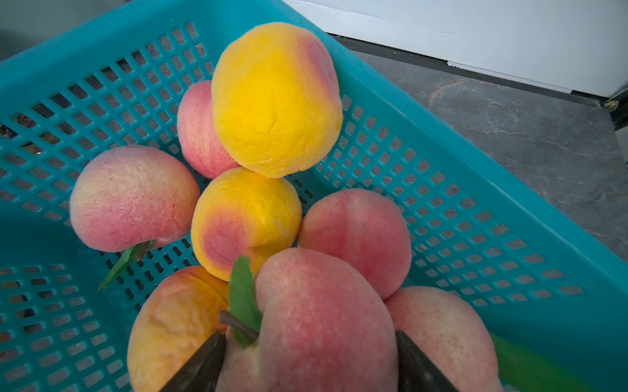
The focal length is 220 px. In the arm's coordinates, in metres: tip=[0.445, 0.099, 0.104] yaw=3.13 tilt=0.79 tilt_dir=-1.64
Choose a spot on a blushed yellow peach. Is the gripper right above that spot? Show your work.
Blushed yellow peach: pixel (245, 220)
Spot straight below the gripper: (308, 319)
Error right in the image ≈ -0.036 m
Error up in the image ≈ 0.045 m
Image right, in the arm's axes = (cos(yaw), sin(yaw)) = (cos(3.13), sin(3.13)) = (-1.000, 0.012)
Image up, in the arm's axes = (-sin(yaw), cos(yaw)) = (-0.012, -1.000)
Move = error right × image right + error up × image up = -0.036 × (-1.000, 0.012) + 0.045 × (-0.012, -1.000) = (0.035, -0.045) m
Target = tip + move = (0.445, 0.099) + (0.035, -0.045) = (0.480, 0.054) m
Length of the move = √(0.035² + (-0.045)²) = 0.057 m
Lined up (within 0.02 m)? 0.057 ≥ 0.02, so no
